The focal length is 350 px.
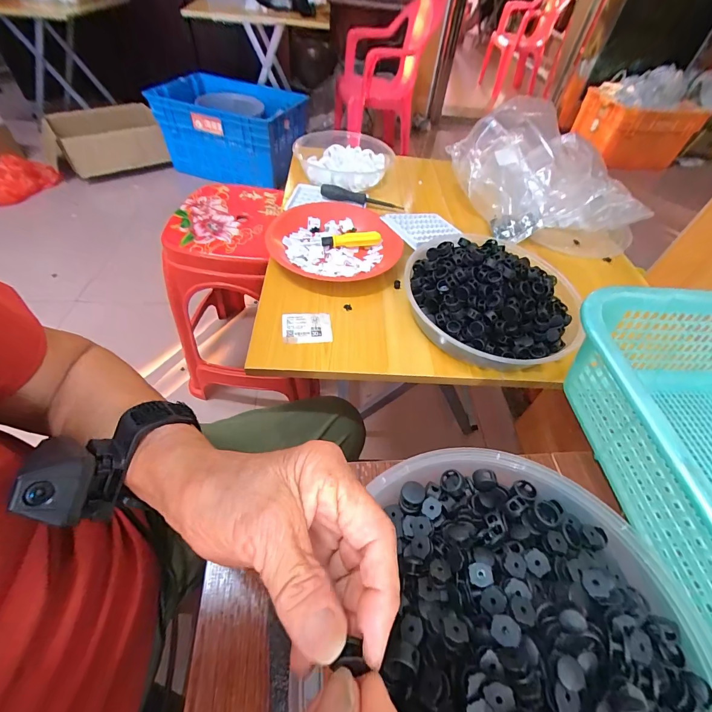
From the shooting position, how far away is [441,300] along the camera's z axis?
436 millimetres

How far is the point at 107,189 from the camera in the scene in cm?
141.4

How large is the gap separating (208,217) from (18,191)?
3.856 ft

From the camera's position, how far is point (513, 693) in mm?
165

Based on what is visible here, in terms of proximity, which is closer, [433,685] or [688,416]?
[433,685]

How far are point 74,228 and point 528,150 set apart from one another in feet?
5.272

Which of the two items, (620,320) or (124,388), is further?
(620,320)

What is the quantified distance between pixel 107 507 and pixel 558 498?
0.294m

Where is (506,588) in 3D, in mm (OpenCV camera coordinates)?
(86, 132, 200)

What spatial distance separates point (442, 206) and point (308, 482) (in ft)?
2.384

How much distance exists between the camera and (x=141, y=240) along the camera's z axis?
56.93 inches

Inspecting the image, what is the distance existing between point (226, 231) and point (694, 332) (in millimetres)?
675

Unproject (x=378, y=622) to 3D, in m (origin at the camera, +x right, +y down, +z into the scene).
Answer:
(0.009, 0.103, 0.136)

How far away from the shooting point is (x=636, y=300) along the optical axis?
1.055 ft

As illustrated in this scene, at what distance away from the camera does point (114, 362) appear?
0.917 ft

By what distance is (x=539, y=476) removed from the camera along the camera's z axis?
0.258 metres

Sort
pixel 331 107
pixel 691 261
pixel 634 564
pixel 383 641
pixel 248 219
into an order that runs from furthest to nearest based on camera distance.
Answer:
pixel 331 107 > pixel 248 219 > pixel 691 261 > pixel 634 564 > pixel 383 641

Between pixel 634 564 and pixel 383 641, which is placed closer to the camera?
pixel 383 641

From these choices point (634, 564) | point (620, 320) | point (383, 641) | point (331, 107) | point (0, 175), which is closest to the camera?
point (383, 641)

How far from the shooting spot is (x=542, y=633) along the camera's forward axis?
7.27 inches

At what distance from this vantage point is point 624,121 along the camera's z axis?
78.82 inches

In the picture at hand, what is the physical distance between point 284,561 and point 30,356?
22.1 centimetres

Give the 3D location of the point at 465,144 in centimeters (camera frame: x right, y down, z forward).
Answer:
(20.0, -38.8, 64.6)
